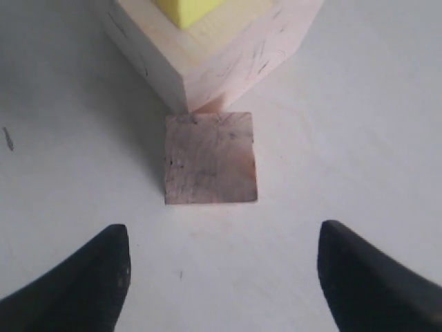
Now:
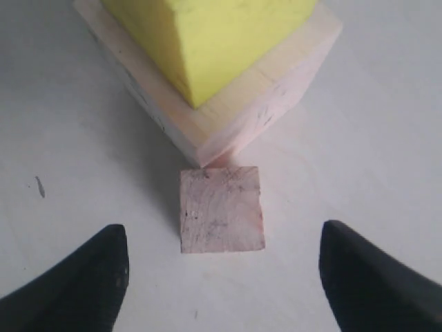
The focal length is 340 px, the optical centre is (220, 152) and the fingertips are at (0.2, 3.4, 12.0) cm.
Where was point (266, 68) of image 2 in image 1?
out of view
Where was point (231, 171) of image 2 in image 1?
[222, 117]
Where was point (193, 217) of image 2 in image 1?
[179, 166]
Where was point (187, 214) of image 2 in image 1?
[172, 162]
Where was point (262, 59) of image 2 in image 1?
out of view
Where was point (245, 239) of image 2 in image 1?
[236, 190]
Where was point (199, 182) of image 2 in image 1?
[186, 128]
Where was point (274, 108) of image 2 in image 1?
[270, 51]
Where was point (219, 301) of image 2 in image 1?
[206, 261]
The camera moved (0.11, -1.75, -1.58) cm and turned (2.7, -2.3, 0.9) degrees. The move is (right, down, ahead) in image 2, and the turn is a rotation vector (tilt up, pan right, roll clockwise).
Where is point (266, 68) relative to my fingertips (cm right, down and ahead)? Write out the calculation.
Same point in image 1: out of view, so can't triangulate
Depth by eye ≈ 13.3 cm
Right of the camera = (x - centre x) × depth / focal length = (266 - 220) × 13.3 / 340 = 1.8 cm
Down from the camera = (y - centre y) × depth / focal length = (68 - 152) × 13.3 / 340 = -3.3 cm
From the fingertips = (right, down, depth) - fingertips = (1.8, -3.3, 13.3) - (0.2, 3.4, 12.0) = (1.6, -6.7, 1.3) cm
Between the fingers? no
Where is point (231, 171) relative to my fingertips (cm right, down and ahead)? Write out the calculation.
Same point in image 1: (222, 117)
Lens distortion: small
Without the rotation = (222, 117) rotated by (-2.7, 2.3, -0.9) degrees = (235, 133)
Disparity in y = 133 - 171 = -38 px
Pixels from centre = 133 - 152 = -19 px
Depth = (focal length × move down - pixels from centre × move ahead) / disparity = (340 × (-1.75) - (-19) × (-1.58)) / (-38) = (-595 - 30.02) / (-38) = -625.02 / (-38) = 16.4 cm
Right of the camera = (x - centre x) × depth / focal length = (231 - 220) × 16.4 / 340 = 0.5 cm
Down from the camera = (y - centre y) × depth / focal length = (171 - 152) × 16.4 / 340 = 0.9 cm
From the fingertips = (right, down, depth) - fingertips = (0.5, 0.9, 16.4) - (0.2, 3.4, 12.0) = (0.3, -2.5, 4.4) cm
Between the fingers? no
